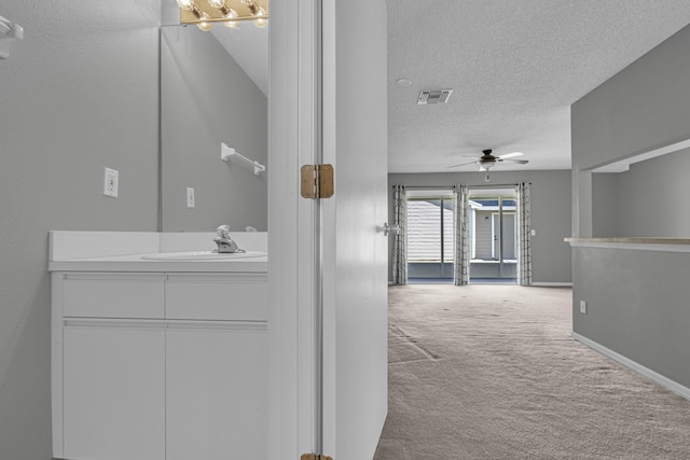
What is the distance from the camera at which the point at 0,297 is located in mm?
1248

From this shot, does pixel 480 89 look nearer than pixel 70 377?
No

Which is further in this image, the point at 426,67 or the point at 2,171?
the point at 426,67

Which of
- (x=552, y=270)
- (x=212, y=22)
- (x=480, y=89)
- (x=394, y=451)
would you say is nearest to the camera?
(x=394, y=451)

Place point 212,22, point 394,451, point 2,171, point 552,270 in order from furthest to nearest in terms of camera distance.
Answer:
point 552,270 → point 212,22 → point 394,451 → point 2,171

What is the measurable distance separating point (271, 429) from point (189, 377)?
17.6 inches

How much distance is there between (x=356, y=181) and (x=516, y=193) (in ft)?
24.9

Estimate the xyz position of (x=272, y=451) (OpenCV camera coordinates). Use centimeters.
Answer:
(-19, 58, 104)

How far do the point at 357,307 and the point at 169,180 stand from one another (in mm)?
1350

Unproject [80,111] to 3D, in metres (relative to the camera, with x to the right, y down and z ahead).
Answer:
(-1.04, -0.47, 1.56)

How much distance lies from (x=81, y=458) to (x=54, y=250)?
743 millimetres

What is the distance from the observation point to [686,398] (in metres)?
2.32

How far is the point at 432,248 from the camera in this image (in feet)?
30.4

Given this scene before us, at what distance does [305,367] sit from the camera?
102cm

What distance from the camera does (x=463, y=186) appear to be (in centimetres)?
815

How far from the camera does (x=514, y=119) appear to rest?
4.56 m

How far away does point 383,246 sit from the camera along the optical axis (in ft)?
6.52

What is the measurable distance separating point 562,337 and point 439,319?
1.26 meters

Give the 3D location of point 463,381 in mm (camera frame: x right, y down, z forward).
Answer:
(747, 962, 2516)

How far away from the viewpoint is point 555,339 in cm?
364

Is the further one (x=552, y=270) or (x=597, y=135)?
(x=552, y=270)

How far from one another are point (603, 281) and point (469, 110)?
2123 mm

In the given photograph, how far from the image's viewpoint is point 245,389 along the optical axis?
1.31 m
